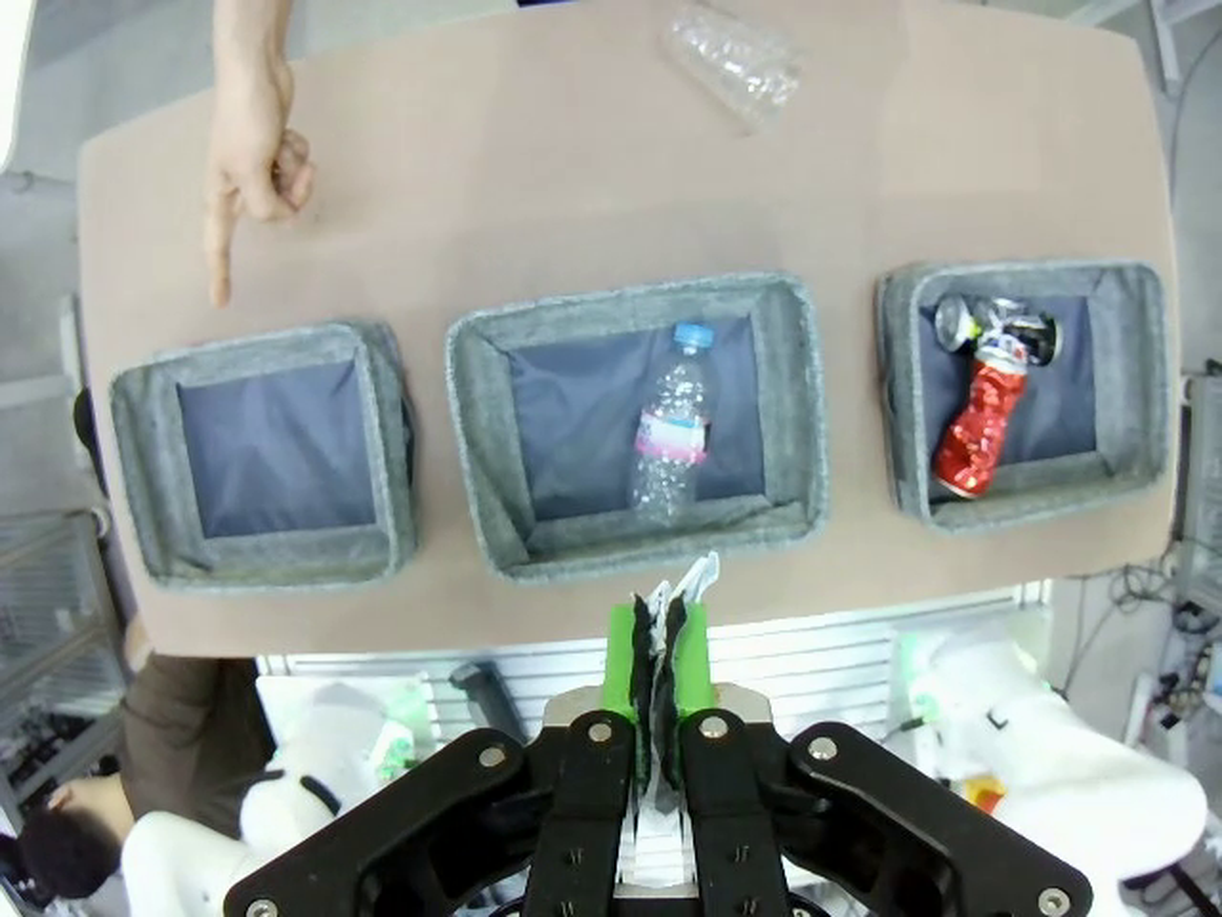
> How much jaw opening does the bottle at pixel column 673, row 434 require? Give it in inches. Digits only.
2.1
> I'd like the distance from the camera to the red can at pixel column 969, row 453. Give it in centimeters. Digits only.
55.2
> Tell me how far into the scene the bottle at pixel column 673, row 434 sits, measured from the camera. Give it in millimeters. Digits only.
556
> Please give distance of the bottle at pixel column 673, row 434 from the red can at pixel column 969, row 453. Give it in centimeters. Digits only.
26.1
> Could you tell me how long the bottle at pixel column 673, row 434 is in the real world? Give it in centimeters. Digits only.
16.5
